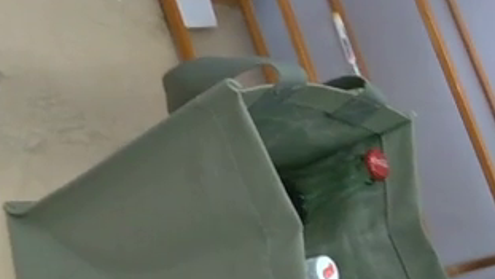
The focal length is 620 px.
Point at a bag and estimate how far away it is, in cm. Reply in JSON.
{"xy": [159, 265], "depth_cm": 48.9}
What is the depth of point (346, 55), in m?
0.81
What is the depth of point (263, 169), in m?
0.39
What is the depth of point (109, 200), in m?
0.50
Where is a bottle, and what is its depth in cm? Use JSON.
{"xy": [322, 270], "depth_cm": 52.9}
